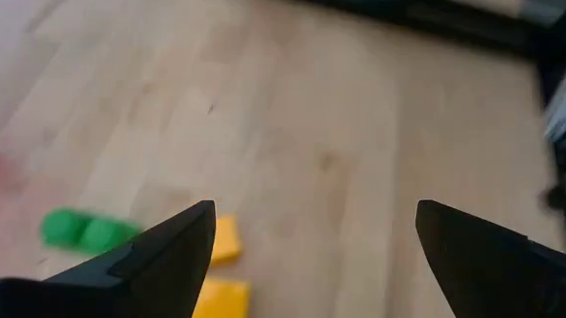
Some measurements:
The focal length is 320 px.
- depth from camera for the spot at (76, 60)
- 33.3 cm.
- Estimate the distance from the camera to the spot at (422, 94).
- 37.5 cm.
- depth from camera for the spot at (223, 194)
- 29.1 cm.
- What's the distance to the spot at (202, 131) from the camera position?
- 31.5 cm.
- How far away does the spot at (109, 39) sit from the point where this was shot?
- 35.0 cm.
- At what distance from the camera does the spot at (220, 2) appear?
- 39.6 cm.
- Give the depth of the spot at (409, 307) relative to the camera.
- 26.9 cm.
